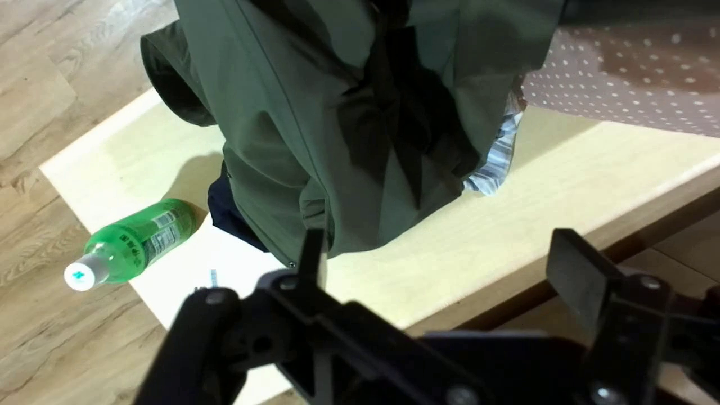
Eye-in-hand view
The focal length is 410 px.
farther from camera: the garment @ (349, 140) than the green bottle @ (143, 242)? no
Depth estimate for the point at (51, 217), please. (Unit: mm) I'd estimate 1111 millimetres.
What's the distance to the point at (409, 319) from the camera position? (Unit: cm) It's about 63.5 centimetres away.
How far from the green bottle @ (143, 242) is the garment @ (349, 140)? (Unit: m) Estimated: 0.308 metres.
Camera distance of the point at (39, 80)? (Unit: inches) Looks like 40.3 inches.
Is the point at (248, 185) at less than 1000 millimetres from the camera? yes
